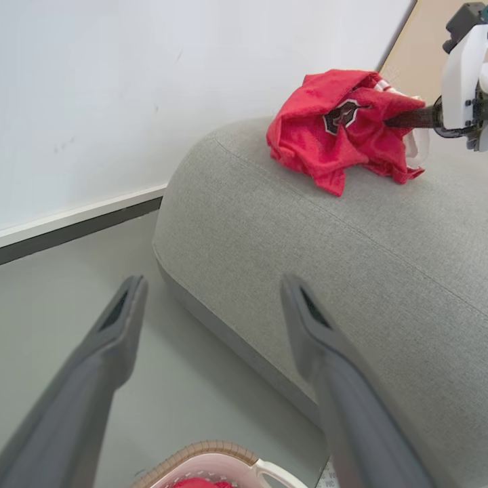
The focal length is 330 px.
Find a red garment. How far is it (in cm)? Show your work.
Position in the image: (330, 134)
Edge pixels: (323, 188), (385, 82)
Apparent size = √((385 - 323)² + (188 - 82)²) = 123 px
Physical size ≈ 14.9 cm
Distance from the camera = focal length · physical size / apparent size = 330 · 14.9 / 123 = 40.0 cm
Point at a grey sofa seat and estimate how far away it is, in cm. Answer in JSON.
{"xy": [430, 259], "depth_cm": 34.6}
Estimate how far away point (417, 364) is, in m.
0.342
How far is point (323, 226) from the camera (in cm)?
37.8
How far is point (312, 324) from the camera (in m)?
0.085
